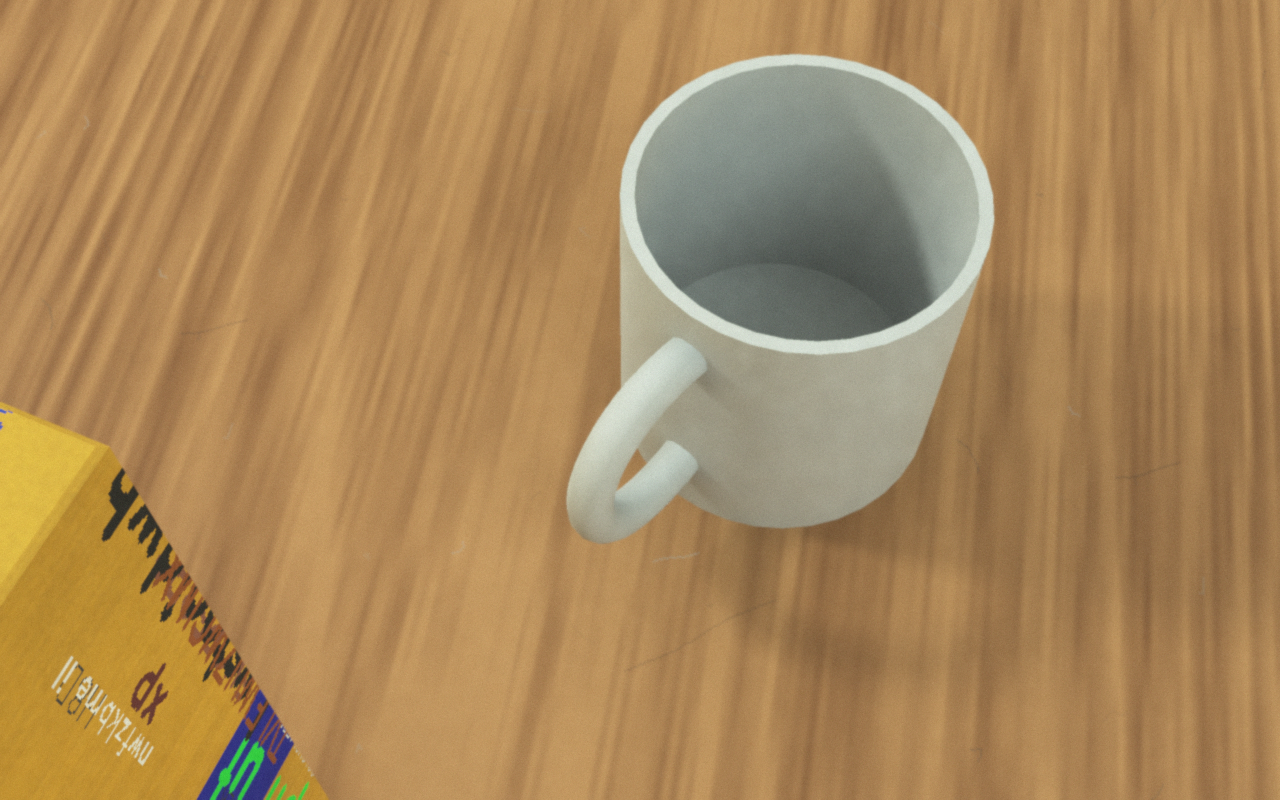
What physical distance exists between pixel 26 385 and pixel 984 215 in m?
0.240

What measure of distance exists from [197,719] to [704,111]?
19.1cm

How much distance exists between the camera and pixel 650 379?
30.7cm

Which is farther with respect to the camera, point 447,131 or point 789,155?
point 447,131

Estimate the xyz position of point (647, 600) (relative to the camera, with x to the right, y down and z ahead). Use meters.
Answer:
(0.002, 0.047, 0.359)

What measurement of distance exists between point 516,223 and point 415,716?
5.44 inches

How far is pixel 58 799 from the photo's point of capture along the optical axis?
6.69 inches

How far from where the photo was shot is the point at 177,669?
0.187 m

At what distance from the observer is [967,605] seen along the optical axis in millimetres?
359

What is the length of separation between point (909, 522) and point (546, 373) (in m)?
0.098

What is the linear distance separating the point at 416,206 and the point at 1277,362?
23.0 cm

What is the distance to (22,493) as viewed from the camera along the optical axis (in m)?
0.150

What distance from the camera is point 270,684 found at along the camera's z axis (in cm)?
34.8

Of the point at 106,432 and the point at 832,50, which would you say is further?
the point at 832,50

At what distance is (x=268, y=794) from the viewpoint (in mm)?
235

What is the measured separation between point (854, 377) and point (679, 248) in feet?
0.279

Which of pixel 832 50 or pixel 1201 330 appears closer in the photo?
pixel 1201 330

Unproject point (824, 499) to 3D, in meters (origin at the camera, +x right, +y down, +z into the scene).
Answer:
(0.043, 0.023, 0.358)

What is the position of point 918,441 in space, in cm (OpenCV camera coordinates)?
(6.7, 1.0, 37.0)

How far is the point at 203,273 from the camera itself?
0.404 meters

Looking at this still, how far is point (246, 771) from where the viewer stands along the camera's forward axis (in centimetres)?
22.3

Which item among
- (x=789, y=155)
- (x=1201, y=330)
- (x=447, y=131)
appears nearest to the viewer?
(x=789, y=155)

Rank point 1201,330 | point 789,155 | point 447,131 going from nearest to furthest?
point 789,155, point 1201,330, point 447,131
